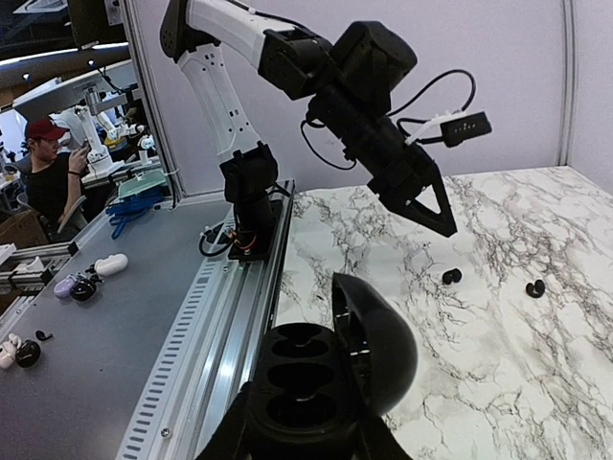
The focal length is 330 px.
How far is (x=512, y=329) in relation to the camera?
305mm

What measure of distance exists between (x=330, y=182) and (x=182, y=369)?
553 millimetres

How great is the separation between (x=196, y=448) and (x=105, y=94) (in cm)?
89.8

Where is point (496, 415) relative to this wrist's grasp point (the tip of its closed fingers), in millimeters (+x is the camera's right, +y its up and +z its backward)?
(178, -117, -134)

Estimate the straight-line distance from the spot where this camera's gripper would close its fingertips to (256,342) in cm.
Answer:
29.2

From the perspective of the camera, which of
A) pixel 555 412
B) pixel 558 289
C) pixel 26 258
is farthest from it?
pixel 26 258

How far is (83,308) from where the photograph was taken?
46.7cm

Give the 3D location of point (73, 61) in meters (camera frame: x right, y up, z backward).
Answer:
(-3.462, 2.549, -3.813)

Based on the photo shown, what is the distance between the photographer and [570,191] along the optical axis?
0.53 meters

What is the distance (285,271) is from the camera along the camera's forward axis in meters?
0.48

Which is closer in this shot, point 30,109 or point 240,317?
point 240,317

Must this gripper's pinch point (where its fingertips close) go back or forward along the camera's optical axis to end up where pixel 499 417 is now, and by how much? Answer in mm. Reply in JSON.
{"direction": "forward", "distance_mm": 132}

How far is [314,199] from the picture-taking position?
67.1 centimetres

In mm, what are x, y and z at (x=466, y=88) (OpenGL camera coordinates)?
(381, 315, -636)

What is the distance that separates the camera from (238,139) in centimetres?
49.8

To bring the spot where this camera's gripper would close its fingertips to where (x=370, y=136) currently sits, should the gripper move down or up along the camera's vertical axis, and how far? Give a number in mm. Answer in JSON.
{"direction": "up", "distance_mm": 144}

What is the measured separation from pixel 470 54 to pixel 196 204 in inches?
28.65

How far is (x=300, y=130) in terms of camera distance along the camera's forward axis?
72.6 cm

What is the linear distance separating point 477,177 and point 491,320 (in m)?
0.42

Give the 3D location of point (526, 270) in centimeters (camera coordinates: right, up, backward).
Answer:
(31.3, -5.9, -37.8)

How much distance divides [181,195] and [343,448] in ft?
2.66

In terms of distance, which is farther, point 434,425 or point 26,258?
point 26,258

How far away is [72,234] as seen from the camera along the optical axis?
54.79 inches

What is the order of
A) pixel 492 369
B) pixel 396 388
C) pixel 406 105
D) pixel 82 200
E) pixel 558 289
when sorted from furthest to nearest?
pixel 82 200
pixel 406 105
pixel 558 289
pixel 492 369
pixel 396 388

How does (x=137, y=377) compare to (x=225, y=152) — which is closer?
(x=137, y=377)

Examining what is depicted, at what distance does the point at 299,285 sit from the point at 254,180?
7.14 inches

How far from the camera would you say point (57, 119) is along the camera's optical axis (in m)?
1.38
